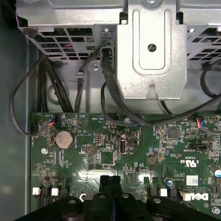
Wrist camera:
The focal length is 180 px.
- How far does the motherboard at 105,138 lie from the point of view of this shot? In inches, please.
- 8.2 in
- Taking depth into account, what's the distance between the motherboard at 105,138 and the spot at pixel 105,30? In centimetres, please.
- 11.6 cm
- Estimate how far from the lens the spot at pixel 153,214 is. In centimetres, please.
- 10.5 cm
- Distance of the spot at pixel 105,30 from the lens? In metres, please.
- 0.138 m
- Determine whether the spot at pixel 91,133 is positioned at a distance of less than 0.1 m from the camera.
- no
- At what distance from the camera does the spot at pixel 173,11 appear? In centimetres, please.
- 13.0 cm
